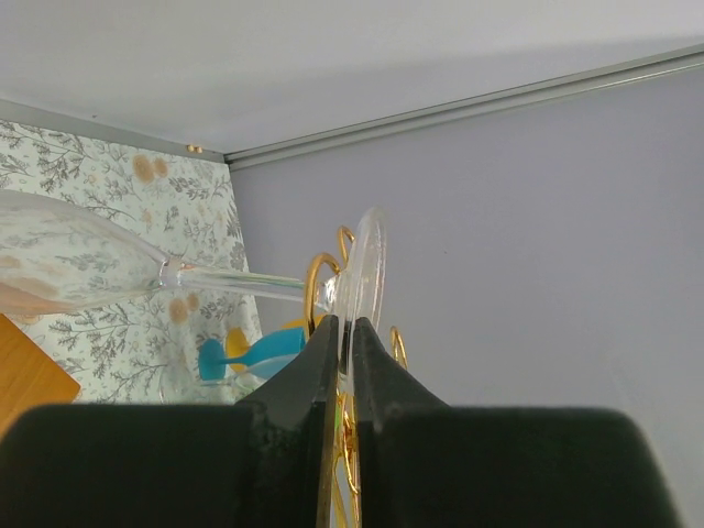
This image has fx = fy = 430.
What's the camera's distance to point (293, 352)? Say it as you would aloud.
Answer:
Sixty centimetres
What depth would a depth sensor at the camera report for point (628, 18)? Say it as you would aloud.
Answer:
Fifty centimetres
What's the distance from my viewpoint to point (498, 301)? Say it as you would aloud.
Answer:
Eighty-one centimetres
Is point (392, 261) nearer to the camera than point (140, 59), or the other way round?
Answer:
Point (140, 59)
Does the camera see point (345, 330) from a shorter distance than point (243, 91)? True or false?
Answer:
True
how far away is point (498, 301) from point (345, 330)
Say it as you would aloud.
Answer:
Seventy-three centimetres
